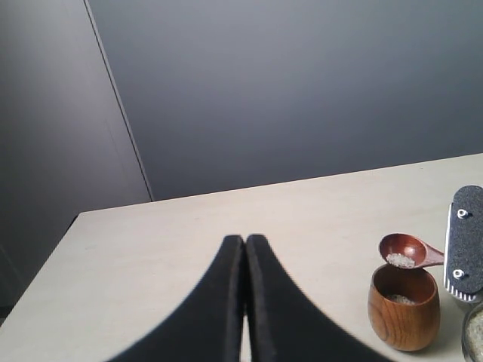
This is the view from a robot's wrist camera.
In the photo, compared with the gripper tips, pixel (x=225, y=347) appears lower.
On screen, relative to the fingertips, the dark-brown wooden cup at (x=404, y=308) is lower.
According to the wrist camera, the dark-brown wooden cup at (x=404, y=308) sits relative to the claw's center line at 19.8 centimetres down.
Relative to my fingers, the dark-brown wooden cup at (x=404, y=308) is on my right.
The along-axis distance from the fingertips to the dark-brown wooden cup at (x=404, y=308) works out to 20.4 centimetres.
